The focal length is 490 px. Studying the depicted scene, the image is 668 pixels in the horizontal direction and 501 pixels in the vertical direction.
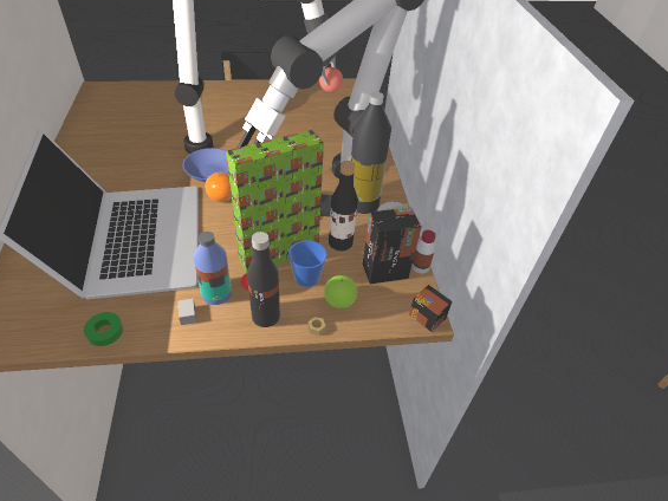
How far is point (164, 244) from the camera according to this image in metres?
1.145

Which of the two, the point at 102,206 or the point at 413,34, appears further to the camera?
the point at 413,34

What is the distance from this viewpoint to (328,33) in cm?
106.2

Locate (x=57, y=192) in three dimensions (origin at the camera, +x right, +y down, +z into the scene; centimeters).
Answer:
(-61.5, -13.0, 107.3)

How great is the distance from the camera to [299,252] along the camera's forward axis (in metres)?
1.097

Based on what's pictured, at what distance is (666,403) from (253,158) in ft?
6.558

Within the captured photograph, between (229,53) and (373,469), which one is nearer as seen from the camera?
(373,469)

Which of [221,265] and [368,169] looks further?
[368,169]

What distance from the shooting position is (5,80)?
46.26 inches

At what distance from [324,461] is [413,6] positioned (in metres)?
1.467

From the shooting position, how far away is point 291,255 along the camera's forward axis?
107.2 centimetres

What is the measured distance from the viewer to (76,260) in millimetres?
1043

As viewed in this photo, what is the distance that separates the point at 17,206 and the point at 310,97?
1.021m

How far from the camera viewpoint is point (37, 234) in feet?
3.155

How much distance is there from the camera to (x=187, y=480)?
166.9 centimetres

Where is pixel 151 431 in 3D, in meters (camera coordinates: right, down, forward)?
(-0.671, 0.668, 1.779)

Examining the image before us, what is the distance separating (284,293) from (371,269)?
7.88 inches
